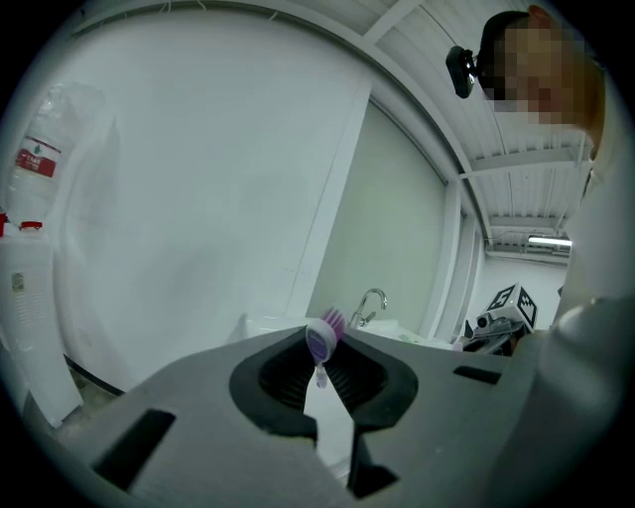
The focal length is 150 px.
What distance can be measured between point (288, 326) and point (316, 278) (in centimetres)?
23.4

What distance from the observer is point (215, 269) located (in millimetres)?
473

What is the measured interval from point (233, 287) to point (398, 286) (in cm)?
117.9

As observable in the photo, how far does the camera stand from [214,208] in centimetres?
45.7

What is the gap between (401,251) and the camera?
1126 mm

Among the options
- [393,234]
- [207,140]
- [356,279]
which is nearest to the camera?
[207,140]

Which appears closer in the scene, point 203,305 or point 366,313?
point 203,305

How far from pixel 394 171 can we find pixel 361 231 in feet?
2.109

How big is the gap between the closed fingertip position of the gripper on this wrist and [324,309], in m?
0.790

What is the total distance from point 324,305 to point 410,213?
1047 mm

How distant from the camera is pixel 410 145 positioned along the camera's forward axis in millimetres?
1158

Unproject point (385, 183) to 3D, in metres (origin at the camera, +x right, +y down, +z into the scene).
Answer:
(0.507, -0.530, 1.006)

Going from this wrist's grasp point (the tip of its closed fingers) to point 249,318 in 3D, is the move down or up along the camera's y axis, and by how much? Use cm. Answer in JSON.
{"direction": "down", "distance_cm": 19.0}

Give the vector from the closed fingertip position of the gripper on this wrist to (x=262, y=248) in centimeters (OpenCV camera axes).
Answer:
(-21.5, -7.3, 43.1)

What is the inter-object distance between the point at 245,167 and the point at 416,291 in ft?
5.348

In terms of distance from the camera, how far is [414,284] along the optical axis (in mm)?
1263

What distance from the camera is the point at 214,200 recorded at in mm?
455

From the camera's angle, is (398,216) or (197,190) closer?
(197,190)

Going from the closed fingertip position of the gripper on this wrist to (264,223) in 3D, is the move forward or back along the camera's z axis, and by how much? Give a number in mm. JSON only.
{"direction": "forward", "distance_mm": 427}

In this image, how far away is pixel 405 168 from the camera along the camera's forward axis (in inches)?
43.88

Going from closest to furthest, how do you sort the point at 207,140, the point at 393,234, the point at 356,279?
the point at 207,140, the point at 356,279, the point at 393,234

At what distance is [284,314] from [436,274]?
5.684ft

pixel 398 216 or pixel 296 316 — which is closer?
pixel 296 316

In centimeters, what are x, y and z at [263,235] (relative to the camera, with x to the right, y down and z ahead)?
(-20.3, -6.7, 53.9)

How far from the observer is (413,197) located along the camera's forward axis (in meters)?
1.176

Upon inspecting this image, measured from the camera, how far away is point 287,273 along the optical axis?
0.588 metres

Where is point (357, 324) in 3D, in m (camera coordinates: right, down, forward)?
(0.202, 0.362, 0.703)
